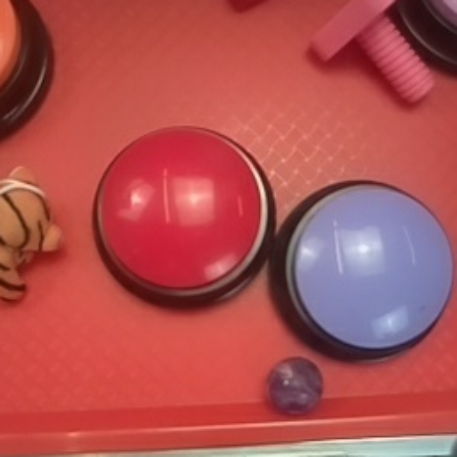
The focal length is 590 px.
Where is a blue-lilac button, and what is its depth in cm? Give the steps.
Pixel: (365, 263)
Edge pixels: (319, 345), (412, 197)
Size in pixels = √((412 - 319)² + (345 - 197)²) = 175 px
Real size ≈ 8.0 cm
Depth = focal length × real size / size in pixels = 590 × 8.0 / 175 = 27.0 cm
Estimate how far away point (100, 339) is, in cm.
28.8
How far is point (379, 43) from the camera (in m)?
0.281
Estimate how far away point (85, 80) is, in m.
0.294
